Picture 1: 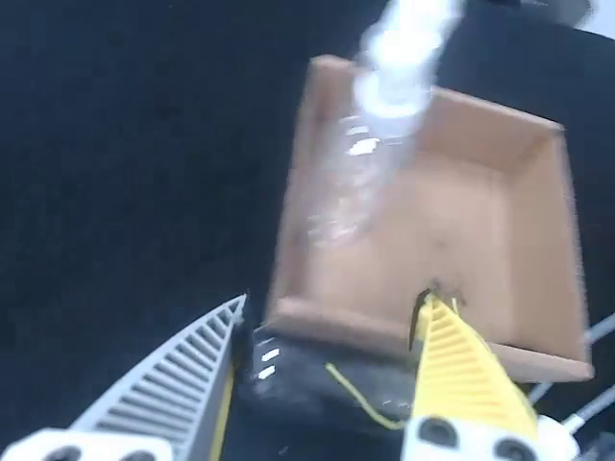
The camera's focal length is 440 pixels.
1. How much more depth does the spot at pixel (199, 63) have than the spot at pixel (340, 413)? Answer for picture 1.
6.3 cm
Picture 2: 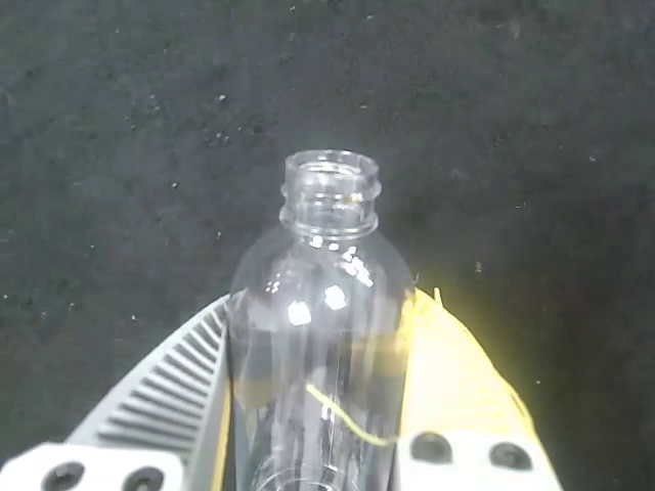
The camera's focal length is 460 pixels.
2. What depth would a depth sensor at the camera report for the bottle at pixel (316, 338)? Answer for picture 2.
9.8 cm
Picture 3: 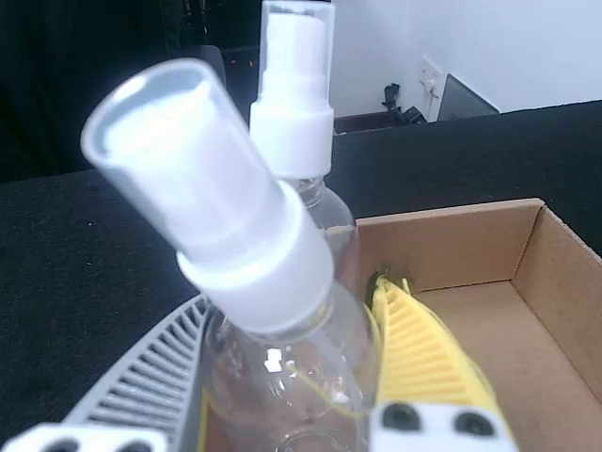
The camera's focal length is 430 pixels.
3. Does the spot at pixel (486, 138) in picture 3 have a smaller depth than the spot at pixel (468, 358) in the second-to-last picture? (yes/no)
No
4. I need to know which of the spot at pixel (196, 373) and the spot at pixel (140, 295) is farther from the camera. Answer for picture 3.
The spot at pixel (140, 295)
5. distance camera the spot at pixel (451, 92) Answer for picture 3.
135.8 cm
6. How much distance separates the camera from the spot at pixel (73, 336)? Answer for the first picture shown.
22.0 cm
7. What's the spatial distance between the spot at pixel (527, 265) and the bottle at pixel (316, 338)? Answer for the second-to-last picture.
8.5 cm
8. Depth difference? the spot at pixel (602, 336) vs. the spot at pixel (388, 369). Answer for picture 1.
4.1 cm
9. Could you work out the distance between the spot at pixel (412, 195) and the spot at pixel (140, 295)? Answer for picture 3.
18.9 cm
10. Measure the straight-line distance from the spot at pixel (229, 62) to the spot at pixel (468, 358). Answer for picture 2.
11.2 cm
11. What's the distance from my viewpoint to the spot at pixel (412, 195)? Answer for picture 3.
29.9 cm
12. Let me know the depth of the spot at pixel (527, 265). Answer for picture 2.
14.9 cm
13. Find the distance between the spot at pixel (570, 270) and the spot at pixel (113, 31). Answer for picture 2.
16.5 cm
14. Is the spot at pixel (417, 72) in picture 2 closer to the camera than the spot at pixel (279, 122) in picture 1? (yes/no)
Yes
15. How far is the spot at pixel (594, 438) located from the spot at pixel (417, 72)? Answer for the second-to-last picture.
13.2 cm
